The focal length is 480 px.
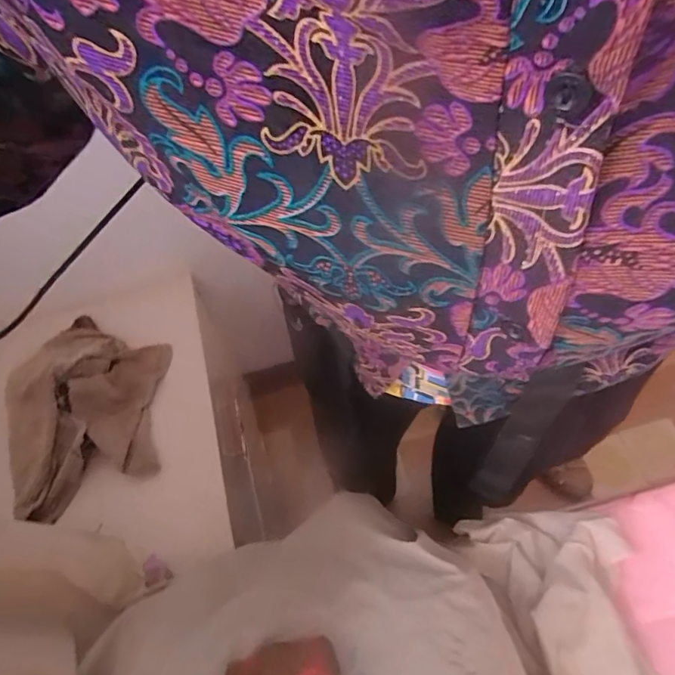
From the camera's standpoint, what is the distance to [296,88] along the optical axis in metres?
0.15

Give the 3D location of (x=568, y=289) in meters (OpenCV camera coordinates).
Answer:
(0.076, -0.015, 0.165)

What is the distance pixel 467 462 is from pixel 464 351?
2.921ft

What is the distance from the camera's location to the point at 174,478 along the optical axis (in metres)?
0.64

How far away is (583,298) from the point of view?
16.7 centimetres

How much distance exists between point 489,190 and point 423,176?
0.02m

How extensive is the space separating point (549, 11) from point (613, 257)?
0.232 feet

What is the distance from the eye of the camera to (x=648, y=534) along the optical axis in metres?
0.57

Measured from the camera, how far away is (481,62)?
0.453 feet

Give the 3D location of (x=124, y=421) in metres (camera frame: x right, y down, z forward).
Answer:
(-0.309, 0.123, 0.671)

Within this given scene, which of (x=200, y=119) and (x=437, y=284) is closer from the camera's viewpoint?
(x=200, y=119)

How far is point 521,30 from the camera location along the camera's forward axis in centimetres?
13.0

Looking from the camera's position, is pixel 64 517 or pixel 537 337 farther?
pixel 64 517

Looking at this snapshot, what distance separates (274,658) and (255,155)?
16.03 inches

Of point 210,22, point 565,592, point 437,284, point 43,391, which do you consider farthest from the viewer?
point 43,391

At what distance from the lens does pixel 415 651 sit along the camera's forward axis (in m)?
0.39

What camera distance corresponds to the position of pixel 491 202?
0.514 feet

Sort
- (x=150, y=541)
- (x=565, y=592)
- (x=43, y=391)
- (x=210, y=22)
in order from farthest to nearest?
(x=43, y=391) > (x=150, y=541) > (x=565, y=592) > (x=210, y=22)

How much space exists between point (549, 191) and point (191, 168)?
4.47 inches

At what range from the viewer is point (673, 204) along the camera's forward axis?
14.7 cm

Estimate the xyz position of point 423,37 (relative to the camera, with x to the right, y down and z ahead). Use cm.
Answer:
(2.2, -7.7, 13.4)

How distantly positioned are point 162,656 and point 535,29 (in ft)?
1.71
